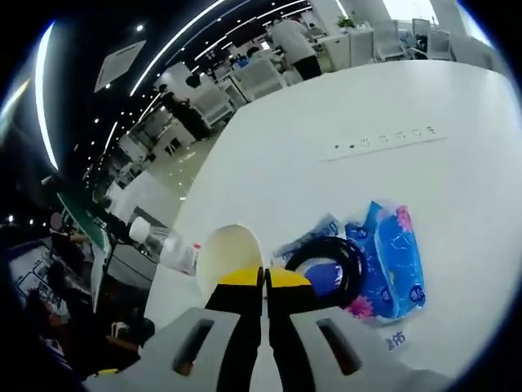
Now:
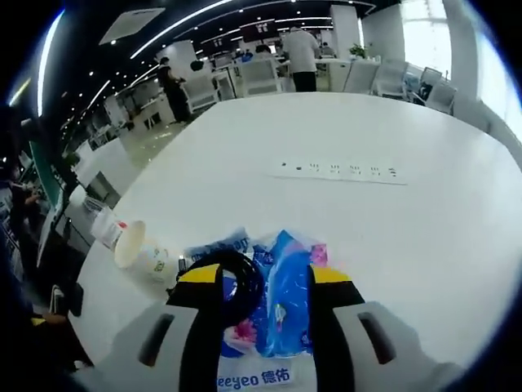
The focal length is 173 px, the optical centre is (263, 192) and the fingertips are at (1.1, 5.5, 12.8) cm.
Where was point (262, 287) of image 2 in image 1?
[365, 261]
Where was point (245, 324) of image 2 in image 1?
[359, 301]
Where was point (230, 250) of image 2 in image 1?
[321, 237]
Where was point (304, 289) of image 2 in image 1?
[404, 249]
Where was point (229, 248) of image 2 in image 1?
[320, 236]
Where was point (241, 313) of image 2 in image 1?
[348, 293]
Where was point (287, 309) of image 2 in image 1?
[394, 272]
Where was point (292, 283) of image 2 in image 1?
[391, 247]
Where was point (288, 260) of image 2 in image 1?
[382, 228]
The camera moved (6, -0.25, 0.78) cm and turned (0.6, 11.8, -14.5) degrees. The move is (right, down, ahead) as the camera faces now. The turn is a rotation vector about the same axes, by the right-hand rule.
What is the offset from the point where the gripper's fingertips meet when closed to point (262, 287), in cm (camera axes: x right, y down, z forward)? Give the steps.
Same point in image 1: (365, 261)
Lens distortion: too large to triangulate
Estimated depth ≈ 17.6 cm
Right of the camera ≈ -0.2 cm
Down from the camera ≈ 10.8 cm
From the fingertips = (right, down, depth) − fingertips = (-0.2, 10.8, 17.6) − (1.1, 5.5, 12.8) = (-1.3, 5.3, 4.8) cm
Between the fingers? no
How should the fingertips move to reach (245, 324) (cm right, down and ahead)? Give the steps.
Same point in image 1: (359, 301)
Lens distortion: too large to triangulate
Estimated depth ≈ 14.5 cm
Right of the camera ≈ -2.0 cm
Down from the camera ≈ 14.1 cm
From the fingertips = (right, down, depth) − fingertips = (-2.0, 14.1, 14.5) − (1.1, 5.5, 12.8) = (-3.1, 8.6, 1.7) cm
Between the fingers? no
